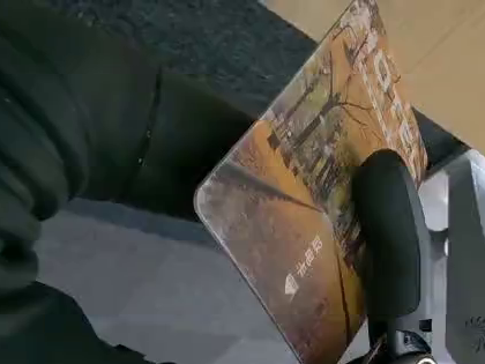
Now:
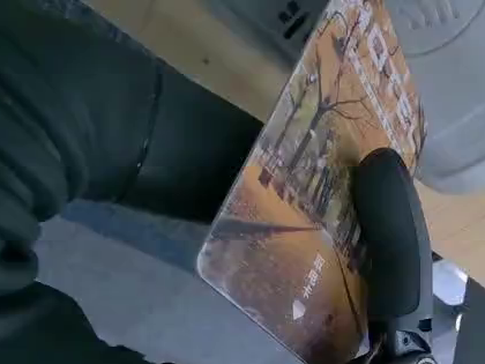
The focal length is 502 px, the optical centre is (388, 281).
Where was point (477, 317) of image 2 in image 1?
[464, 236]
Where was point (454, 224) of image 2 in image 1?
[406, 56]
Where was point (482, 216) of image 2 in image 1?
[432, 41]
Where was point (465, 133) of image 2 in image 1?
out of view
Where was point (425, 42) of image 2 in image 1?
out of view
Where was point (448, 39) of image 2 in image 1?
out of view
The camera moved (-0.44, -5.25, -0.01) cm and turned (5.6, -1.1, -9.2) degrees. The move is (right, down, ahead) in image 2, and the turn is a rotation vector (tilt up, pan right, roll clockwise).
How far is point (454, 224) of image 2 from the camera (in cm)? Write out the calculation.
Same point in image 1: (406, 56)
Lens distortion: small
Corrected for the turn = (406, 56) rotated by (-5.6, 1.1, 9.2) degrees = (445, 118)
Shift in y = 118 - 224 = -106 px
Pixels from centre = 118 - 281 = -163 px
Depth = (focal length · move down - pixels from centre · move ahead) / shift = (502 · (-5.25) - (-163) · (-0.01)) / (-106) = (-2635.5 - 1.63) / (-106) = -2637.13 / (-106) = 24.9 cm
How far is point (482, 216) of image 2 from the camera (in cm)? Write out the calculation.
Same point in image 1: (432, 41)
Lens distortion: small
Corrected for the turn = (432, 41) rotated by (-5.6, 1.1, 9.2) degrees = (472, 108)
Shift in y = 108 - 216 = -108 px
Pixels from centre = 108 - 281 = -173 px
Depth = (focal length · move down - pixels from centre · move ahead) / shift = (502 · (-5.25) - (-173) · (-0.01)) / (-108) = (-2635.5 - 1.73) / (-108) = -2637.23 / (-108) = 24.4 cm
